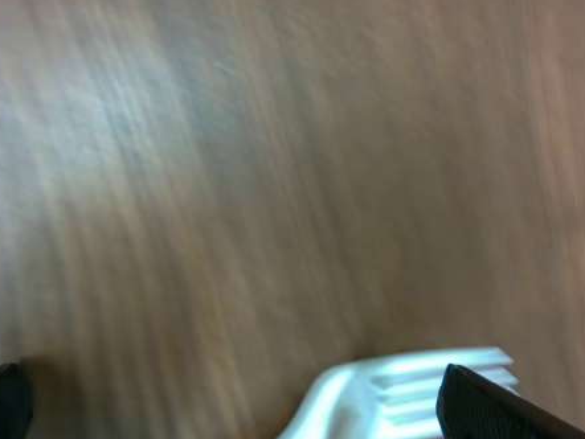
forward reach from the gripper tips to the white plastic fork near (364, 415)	1.3 cm
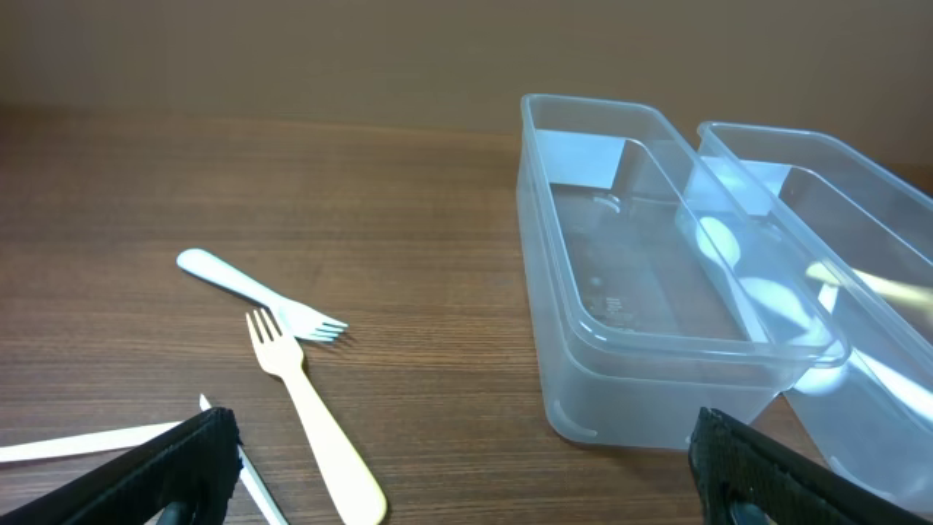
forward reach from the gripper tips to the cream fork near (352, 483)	9.5 cm
